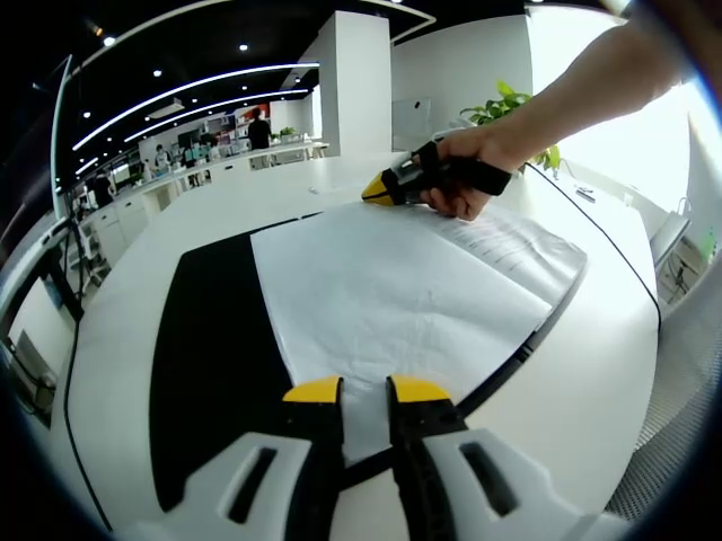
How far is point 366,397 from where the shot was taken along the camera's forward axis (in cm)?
11.3

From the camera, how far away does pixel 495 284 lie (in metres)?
0.17

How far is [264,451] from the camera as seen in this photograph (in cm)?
5.1

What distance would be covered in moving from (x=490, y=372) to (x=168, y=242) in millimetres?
473

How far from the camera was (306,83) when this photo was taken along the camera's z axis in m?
4.88

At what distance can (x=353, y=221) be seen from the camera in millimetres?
296

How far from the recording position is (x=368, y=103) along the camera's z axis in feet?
7.77

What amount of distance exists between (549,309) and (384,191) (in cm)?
25.5

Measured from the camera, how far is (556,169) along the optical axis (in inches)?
35.84

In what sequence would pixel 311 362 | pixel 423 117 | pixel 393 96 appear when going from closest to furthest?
pixel 311 362 < pixel 423 117 < pixel 393 96

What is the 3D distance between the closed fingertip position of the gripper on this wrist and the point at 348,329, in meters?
0.04

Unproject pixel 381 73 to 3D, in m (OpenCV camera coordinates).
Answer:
(0.224, -2.439, 2.197)

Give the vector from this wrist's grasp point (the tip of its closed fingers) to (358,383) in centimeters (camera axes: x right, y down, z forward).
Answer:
(-0.7, 0.4, 0.5)

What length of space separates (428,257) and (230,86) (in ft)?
21.84

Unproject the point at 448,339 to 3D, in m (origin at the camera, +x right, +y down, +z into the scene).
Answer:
(0.053, 0.044, 0.139)

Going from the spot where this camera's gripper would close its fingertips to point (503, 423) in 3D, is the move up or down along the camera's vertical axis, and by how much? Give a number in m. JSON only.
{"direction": "down", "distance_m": 0.025}

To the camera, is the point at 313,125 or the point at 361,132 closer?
the point at 361,132

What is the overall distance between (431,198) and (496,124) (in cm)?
13.0

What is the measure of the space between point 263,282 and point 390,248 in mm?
127

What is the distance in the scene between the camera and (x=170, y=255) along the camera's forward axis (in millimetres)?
270

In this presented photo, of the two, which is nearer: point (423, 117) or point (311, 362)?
point (311, 362)

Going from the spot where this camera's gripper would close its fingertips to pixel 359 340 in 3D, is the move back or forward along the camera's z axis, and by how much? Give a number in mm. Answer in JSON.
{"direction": "forward", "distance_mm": 30}

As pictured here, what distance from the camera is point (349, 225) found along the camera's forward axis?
0.29 meters

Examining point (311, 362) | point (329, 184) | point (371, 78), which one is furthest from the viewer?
point (371, 78)

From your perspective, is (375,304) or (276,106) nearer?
(375,304)

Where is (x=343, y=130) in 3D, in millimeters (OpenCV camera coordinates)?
(-239, -1646, 2442)

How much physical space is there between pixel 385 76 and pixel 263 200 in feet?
9.63
